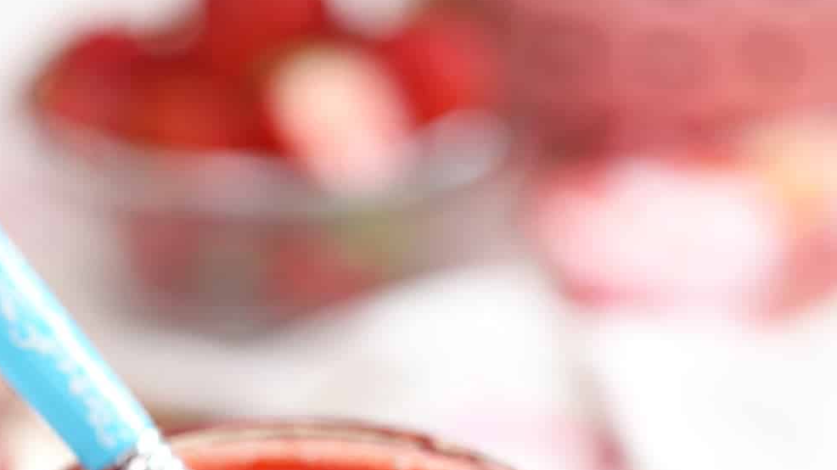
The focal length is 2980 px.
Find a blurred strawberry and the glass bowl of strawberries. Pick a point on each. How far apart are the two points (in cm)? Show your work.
Blurred strawberry: pixel (338, 115), depth ~ 63.1 cm
Glass bowl of strawberries: pixel (272, 146), depth ~ 62.9 cm
Difference in the image plane ~ 1.5 cm
Depth difference = 63.1 - 62.9 = 0.2 cm
Straight-line distance = sqrt(difference in the image plane**2 + depth difference**2) = sqrt(1.5**2 + 0.2**2) = 1.5 cm
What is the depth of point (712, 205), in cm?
63.5
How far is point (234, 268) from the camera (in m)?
0.642
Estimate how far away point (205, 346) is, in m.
0.644
